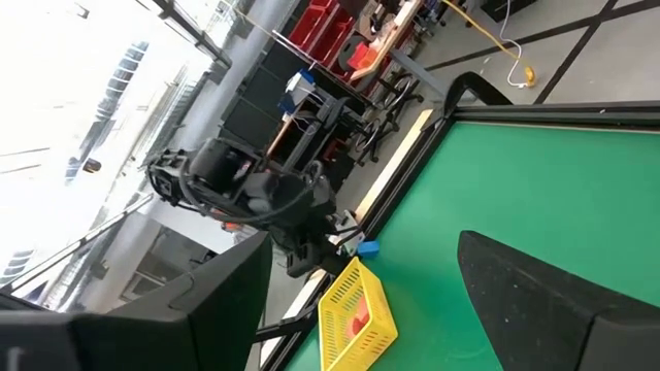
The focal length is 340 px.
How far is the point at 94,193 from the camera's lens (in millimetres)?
3873

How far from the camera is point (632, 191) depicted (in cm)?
28.1

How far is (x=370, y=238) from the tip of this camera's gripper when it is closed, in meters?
0.539

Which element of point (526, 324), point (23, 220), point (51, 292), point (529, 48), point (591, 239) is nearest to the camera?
point (526, 324)

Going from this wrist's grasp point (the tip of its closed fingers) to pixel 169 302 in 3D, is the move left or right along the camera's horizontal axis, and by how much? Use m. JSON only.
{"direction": "left", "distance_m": 0.040}

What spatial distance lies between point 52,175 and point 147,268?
62.94 inches

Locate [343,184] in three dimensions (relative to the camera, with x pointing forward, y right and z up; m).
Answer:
(3.745, 0.134, 0.035)

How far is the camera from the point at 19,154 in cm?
294.0

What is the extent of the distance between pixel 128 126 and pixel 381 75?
2.938 meters

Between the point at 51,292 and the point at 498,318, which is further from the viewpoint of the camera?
the point at 51,292

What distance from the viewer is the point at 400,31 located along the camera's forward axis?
2.146 m

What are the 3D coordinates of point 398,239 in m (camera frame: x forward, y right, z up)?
(0.566, 0.113, -0.087)

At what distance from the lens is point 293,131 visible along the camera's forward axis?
374.8 cm

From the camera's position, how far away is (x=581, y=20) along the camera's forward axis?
1.777m

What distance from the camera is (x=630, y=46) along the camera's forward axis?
4.626ft

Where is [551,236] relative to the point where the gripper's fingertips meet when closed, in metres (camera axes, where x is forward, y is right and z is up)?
(0.216, 0.205, -0.029)

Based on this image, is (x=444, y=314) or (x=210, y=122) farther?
(x=210, y=122)

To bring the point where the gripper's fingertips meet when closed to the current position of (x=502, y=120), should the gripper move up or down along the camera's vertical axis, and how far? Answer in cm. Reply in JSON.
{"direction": "up", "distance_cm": 11.9}

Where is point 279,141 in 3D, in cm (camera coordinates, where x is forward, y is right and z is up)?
(377.1, -58.7, 52.5)

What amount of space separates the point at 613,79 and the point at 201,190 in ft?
5.680

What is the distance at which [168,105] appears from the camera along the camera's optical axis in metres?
4.137

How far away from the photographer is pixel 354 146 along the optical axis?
12.188 ft

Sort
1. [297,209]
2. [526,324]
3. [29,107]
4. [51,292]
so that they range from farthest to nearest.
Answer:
[51,292] → [29,107] → [297,209] → [526,324]

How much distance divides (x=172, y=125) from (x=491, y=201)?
4.619 meters

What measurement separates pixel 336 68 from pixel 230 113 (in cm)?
137.1

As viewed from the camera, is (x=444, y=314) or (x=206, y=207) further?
(x=206, y=207)

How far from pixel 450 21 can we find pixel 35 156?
14.560 feet
